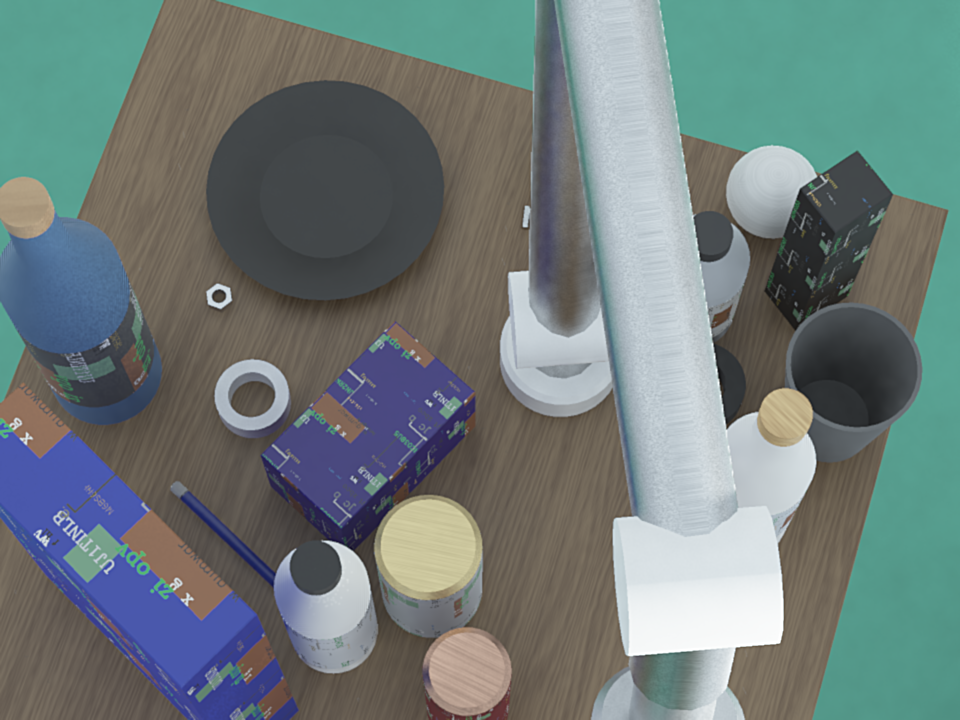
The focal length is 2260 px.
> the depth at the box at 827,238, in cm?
Somewhere near 140 centimeters.
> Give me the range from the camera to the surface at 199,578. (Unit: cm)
That's 119 centimeters.
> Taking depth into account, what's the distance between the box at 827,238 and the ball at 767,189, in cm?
Roughly 13 centimeters in a straight line.
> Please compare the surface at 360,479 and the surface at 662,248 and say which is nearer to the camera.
The surface at 662,248 is in front.
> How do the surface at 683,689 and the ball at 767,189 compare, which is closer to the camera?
I'd say the surface at 683,689.
